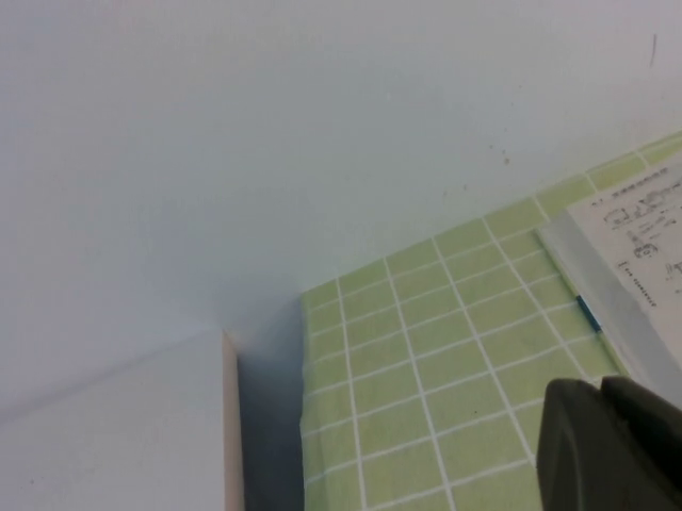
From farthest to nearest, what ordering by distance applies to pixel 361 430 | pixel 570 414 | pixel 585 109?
pixel 585 109 → pixel 361 430 → pixel 570 414

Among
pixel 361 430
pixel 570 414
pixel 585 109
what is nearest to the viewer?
pixel 570 414

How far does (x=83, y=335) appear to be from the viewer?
649mm

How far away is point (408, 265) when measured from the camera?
62.2 cm

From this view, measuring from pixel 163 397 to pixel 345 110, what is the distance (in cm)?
31.3

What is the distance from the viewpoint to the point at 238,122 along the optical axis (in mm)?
557

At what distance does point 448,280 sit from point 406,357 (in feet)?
0.328

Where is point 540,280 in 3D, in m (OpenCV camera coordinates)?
(0.163, 0.013, 0.516)

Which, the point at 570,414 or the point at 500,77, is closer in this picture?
the point at 570,414

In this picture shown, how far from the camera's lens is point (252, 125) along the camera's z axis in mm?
560

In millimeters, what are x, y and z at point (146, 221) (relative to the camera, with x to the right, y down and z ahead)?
(-176, -39, 595)

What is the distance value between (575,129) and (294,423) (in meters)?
0.439

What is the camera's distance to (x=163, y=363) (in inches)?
25.85

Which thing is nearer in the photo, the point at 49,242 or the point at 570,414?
the point at 570,414

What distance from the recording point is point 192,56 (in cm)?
52.2

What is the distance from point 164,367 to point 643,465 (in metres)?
0.612

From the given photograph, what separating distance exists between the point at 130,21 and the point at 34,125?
119mm

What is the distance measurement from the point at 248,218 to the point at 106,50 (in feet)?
0.613

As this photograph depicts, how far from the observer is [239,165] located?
0.578m

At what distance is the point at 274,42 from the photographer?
0.525m

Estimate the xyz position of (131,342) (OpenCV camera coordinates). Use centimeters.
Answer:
(-21.1, 8.0, 66.3)

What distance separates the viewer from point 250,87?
1.780 feet

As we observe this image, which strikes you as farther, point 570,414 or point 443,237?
point 443,237
